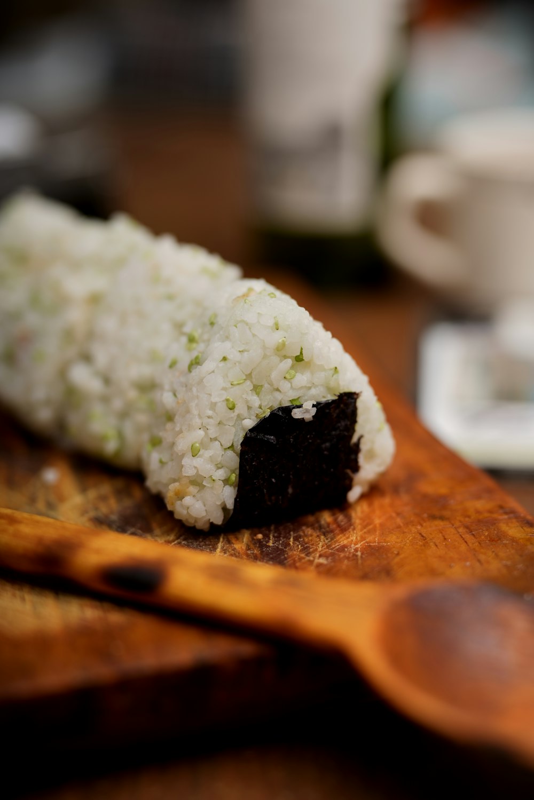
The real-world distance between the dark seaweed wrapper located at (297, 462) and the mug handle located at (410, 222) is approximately 0.246m.
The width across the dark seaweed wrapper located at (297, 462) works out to 0.033m.
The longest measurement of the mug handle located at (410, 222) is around 0.060m.
